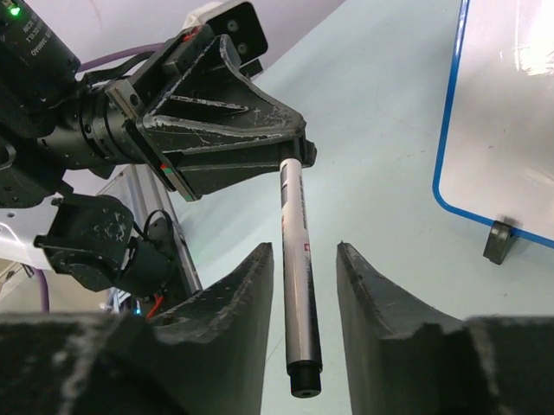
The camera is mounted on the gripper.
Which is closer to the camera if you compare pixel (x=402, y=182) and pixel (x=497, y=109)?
pixel (x=497, y=109)
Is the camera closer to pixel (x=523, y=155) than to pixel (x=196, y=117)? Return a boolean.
false
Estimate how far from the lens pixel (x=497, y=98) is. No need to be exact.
around 255 mm
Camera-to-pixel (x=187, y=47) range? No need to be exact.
around 228 mm
